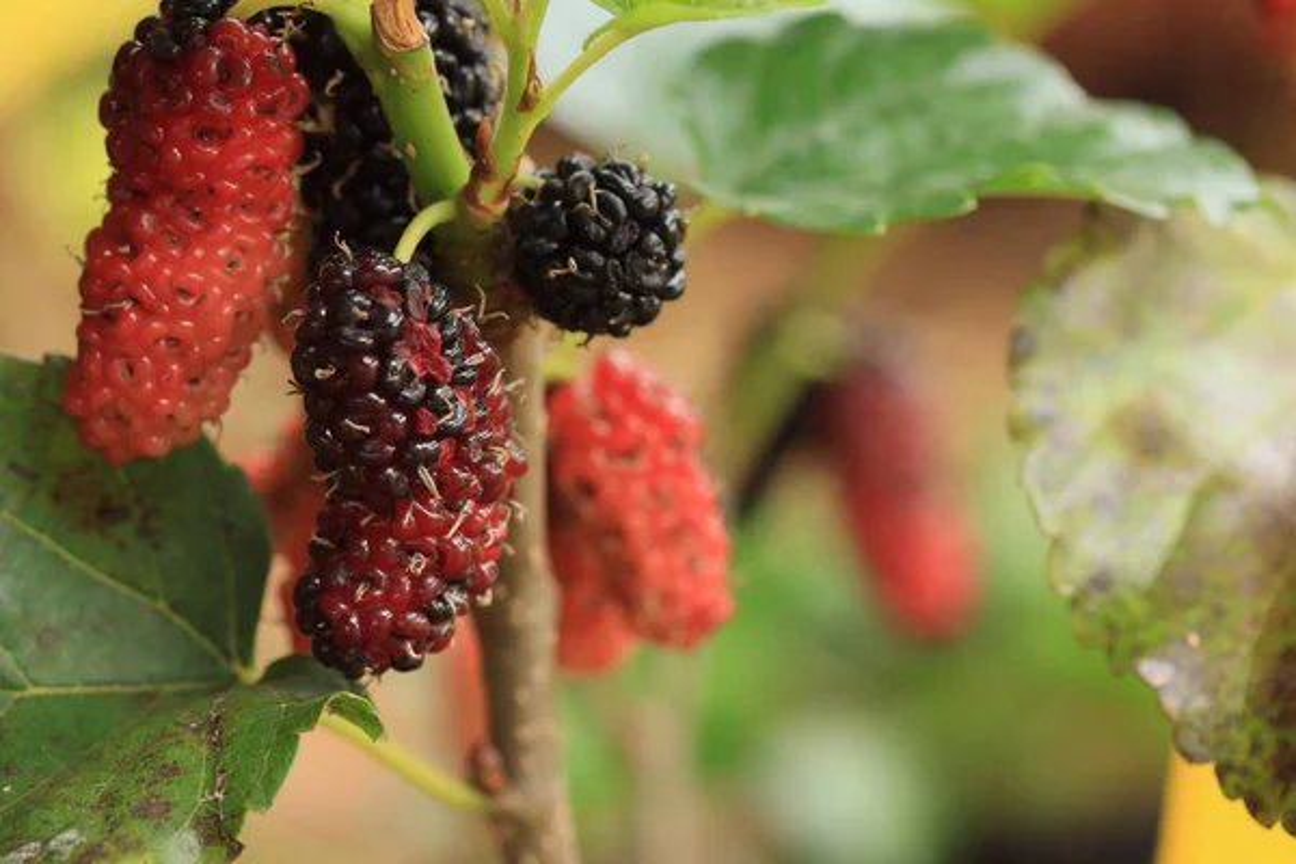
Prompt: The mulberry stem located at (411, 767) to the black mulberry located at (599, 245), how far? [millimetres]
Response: 44

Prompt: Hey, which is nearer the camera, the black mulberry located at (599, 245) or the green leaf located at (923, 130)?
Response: black mulberry

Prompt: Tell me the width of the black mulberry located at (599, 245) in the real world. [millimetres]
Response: 11

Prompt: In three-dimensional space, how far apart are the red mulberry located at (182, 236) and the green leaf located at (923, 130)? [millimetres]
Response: 70

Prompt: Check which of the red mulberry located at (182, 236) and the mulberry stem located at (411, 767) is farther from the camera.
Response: mulberry stem

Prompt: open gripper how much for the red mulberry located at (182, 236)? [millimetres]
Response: 11

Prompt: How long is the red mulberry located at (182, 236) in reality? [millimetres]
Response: 26

